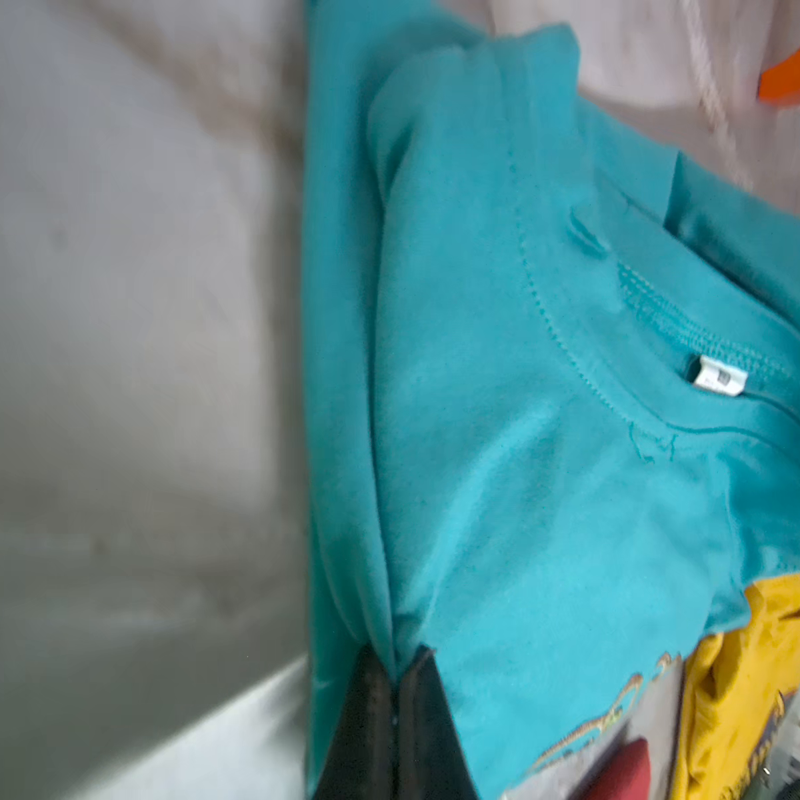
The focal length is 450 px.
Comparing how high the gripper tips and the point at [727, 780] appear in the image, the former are higher.
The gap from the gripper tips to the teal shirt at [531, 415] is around 5.6 centimetres.
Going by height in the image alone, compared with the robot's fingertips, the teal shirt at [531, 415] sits higher.
